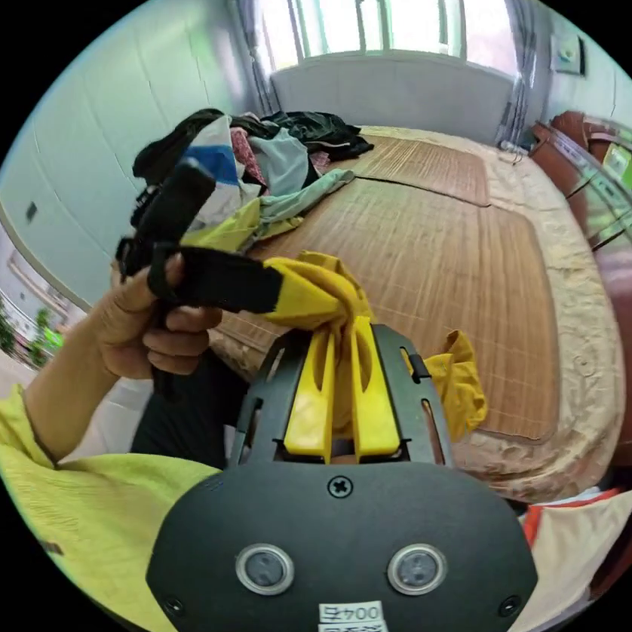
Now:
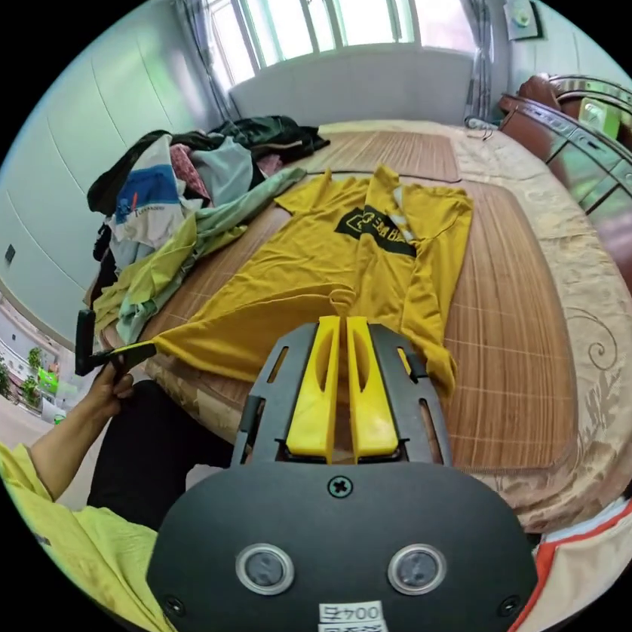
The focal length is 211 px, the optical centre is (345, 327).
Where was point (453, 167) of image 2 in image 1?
[484, 190]
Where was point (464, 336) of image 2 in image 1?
[480, 335]
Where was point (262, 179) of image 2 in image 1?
[316, 175]
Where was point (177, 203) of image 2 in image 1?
[236, 185]
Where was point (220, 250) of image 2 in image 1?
[277, 237]
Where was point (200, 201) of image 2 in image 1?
[258, 187]
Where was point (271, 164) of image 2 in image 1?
[321, 160]
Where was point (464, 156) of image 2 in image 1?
[495, 180]
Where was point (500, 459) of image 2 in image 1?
[500, 425]
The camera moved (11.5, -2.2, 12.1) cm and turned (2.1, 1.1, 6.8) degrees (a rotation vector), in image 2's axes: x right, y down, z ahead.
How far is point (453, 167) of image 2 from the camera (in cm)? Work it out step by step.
Match in image 1: (484, 190)
Lens distortion: too large to triangulate
Depth by eye ≈ 68.9 cm
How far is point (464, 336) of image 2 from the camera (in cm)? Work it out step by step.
Match in image 1: (480, 335)
Lens distortion: too large to triangulate
Depth by eye ≈ 35.8 cm
